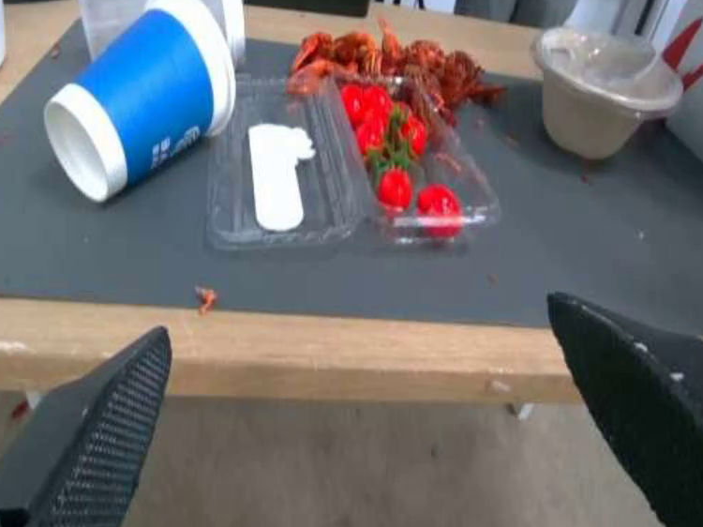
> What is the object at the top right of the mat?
It is a beige bowl with a clear plastic cover on top.
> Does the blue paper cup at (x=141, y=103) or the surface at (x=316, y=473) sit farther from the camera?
surface at (x=316, y=473)
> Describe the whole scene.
A wooden table with a dark grey mat holds a blue and white cup on its side, an open clear plastic container with red tomatoes, a pile of reddish-orange crayfish or their shells, and a beige bowl with a clear cover. Two black gripper fingers reach in from the lower corners, and a plain floor shows below the table.
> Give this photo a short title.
Leftovers on a table
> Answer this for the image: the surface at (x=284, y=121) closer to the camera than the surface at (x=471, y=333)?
Nope.
